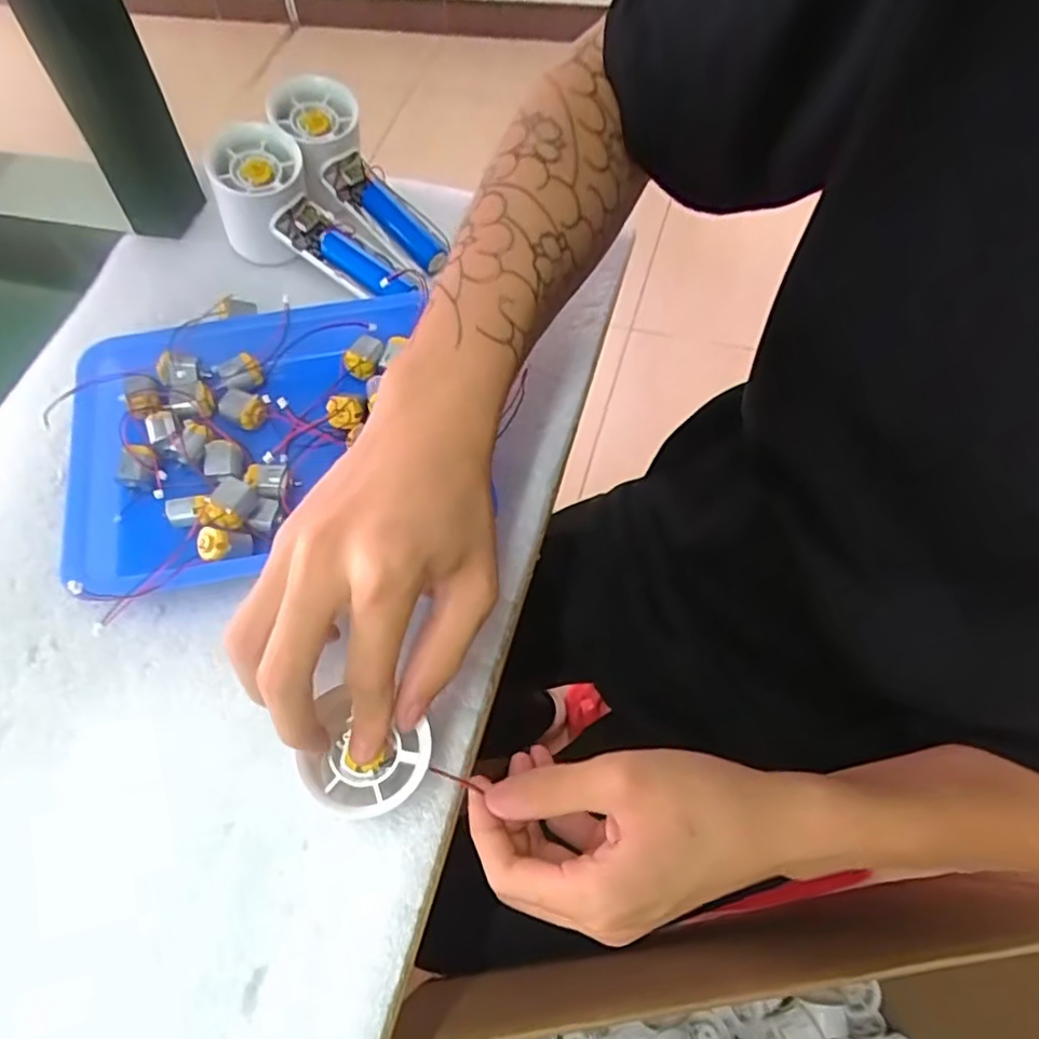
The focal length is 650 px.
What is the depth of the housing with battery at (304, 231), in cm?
42.2
